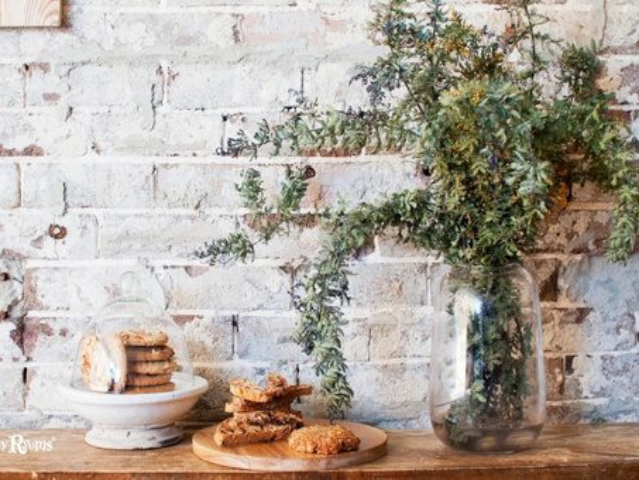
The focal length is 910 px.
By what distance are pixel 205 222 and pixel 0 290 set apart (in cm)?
42

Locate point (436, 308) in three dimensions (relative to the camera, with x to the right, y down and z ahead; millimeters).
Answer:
(203, 119, 1594)

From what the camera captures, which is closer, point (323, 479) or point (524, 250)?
point (323, 479)

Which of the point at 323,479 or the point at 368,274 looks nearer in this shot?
the point at 323,479

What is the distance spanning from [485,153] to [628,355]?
1.89 ft

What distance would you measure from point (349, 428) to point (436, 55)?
0.67m

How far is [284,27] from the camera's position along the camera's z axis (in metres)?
1.78

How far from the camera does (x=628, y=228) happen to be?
1523 mm

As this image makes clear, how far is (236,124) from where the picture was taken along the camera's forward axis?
5.82ft

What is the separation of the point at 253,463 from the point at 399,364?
445mm

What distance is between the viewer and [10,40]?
5.80 feet

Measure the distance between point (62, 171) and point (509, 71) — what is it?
0.87 metres

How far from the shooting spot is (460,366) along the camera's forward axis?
1518 millimetres

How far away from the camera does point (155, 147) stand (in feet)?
5.81

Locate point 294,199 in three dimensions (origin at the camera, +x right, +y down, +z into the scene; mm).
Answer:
(-43, -68, 1545)

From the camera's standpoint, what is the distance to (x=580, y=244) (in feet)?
5.89

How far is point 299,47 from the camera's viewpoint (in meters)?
1.78

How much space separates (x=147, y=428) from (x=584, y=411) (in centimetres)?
85

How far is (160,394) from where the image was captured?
60.0 inches

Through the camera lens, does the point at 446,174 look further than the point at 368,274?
No

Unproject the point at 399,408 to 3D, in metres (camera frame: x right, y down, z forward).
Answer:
(0.16, 0.33, 1.78)
